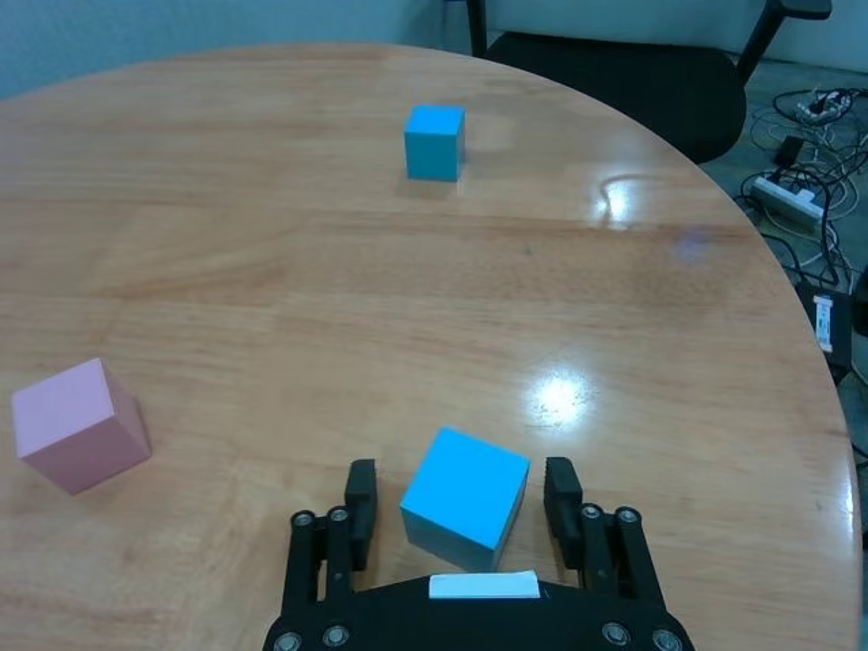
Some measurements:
[INFO] true width of the block (centimetres): 3.0
[INFO] camera-to-black chair distance (centimetres): 106.9
[INFO] lens-to-block distance (centimetres): 14.9
